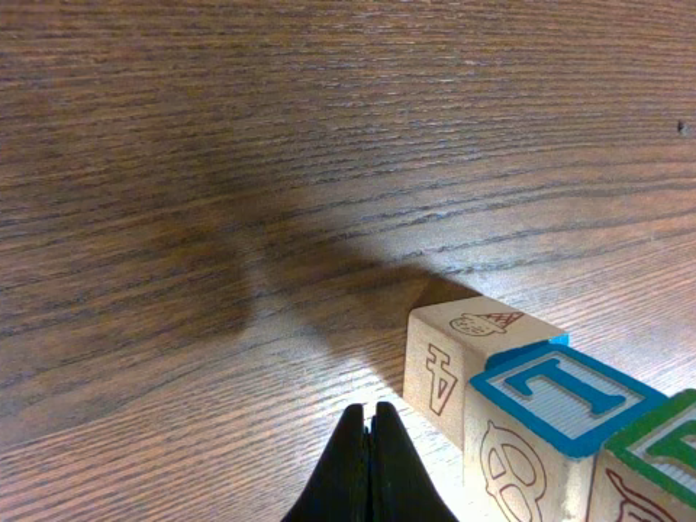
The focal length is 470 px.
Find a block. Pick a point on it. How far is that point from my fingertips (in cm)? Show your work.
Where the fingertips would meet: pixel (369, 428), depth ≈ 9.5 cm
Block: pixel (551, 400), depth ≈ 9.6 cm
Forward = object depth - fingertip depth = 9.6 - 9.5 = 0.1 cm
Right of the fingertips ≈ 3.7 cm
Down from the fingertips ≈ -0.5 cm
Distance = √(forward² + right² + down²) = √(0.1² + 3.7² + (-0.5)²) = 3.7 cm
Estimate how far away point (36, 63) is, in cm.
7.7
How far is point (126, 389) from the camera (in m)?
0.097
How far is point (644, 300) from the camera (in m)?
0.197
